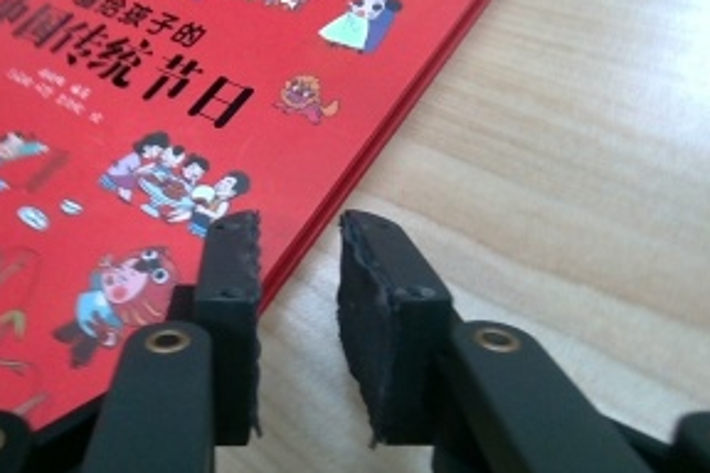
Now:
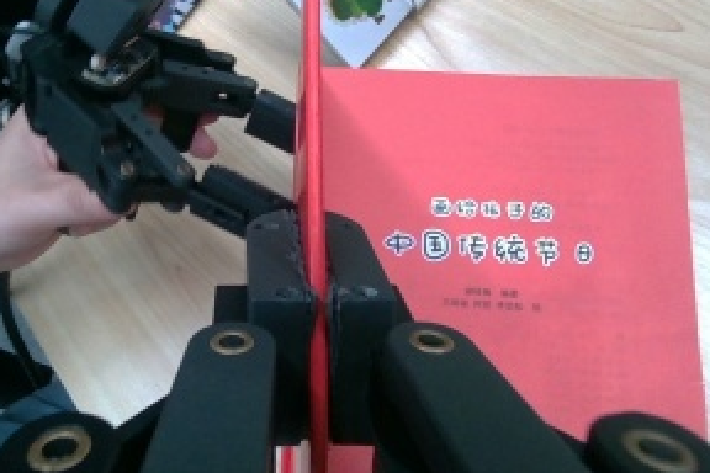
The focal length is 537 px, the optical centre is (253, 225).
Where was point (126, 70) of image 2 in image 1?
out of view
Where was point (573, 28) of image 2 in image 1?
out of view
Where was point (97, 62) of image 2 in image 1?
out of view
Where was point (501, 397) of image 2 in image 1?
on the gripper
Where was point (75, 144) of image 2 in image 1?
out of view
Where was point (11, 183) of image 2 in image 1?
out of view
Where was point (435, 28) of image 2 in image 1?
out of view
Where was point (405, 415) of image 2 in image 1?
on the gripper
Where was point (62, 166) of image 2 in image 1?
out of view
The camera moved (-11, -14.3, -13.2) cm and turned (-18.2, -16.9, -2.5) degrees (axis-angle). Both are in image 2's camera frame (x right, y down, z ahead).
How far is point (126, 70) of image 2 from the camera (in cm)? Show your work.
Match in image 1: out of view, so can't triangulate
Depth by eye ≈ 24.0 cm
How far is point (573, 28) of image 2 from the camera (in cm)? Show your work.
Match in image 1: out of view, so can't triangulate
Depth by eye ≈ 29.8 cm
